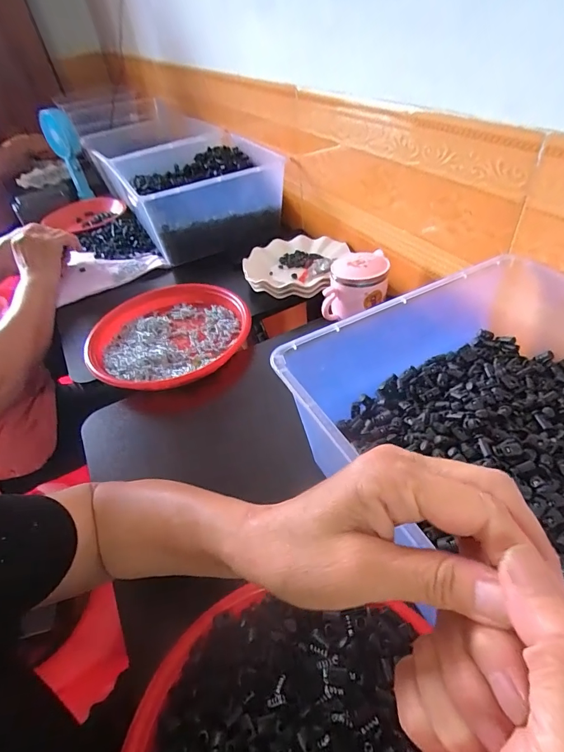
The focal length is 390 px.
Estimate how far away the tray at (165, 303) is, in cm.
59.7
